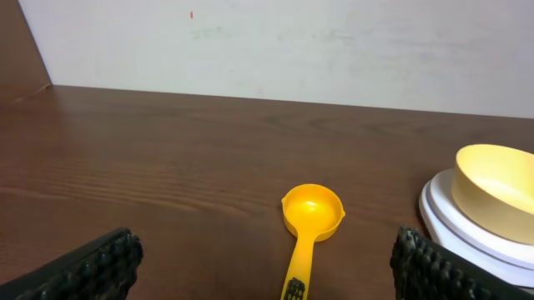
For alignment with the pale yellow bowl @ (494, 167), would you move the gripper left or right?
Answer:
right
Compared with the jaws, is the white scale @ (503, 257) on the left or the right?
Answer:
right
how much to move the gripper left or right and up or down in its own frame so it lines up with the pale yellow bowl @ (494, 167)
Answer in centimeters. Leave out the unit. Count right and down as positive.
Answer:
[26, 8]
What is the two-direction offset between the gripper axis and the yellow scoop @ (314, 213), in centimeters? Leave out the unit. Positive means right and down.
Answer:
[5, 13]
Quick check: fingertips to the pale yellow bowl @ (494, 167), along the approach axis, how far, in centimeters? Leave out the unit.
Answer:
20
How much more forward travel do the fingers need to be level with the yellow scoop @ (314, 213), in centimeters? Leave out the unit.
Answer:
18
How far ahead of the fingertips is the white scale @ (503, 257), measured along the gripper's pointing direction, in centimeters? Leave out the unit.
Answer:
11
